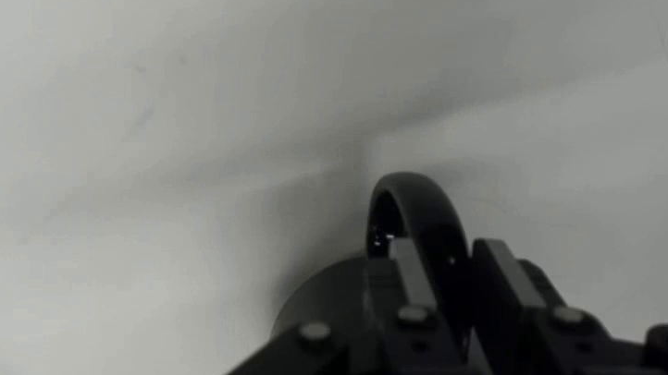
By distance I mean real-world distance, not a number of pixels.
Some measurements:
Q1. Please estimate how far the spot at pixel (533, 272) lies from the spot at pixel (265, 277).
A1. 0.146 metres

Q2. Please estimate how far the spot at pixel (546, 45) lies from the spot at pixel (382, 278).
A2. 0.159 metres

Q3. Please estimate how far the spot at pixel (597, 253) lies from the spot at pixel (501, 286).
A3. 0.167 metres

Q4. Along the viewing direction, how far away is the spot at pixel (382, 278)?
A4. 0.154 metres

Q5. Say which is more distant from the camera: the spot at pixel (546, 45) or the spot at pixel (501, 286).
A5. the spot at pixel (546, 45)

